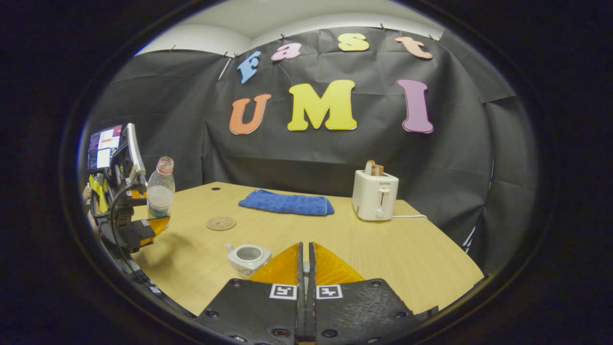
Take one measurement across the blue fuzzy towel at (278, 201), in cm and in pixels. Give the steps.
True size ≈ 35.0 cm
Edge pixels: (246, 198), (333, 208)
Size in the image = √((333 − 246)² + (208 − 198)²) = 88 px
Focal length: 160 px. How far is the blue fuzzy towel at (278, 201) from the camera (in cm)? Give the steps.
Distance from the camera = focal length × true size ÷ size in the image = 160 × 35.0 ÷ 88 = 63.6 cm
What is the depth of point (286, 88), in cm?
80.7
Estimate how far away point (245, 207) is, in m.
0.58
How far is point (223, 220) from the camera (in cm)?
44.2
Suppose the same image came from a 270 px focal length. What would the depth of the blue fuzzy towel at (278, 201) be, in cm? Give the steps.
Distance from the camera = focal length × true size ÷ size in the image = 270 × 35.0 ÷ 88 = 107.4 cm
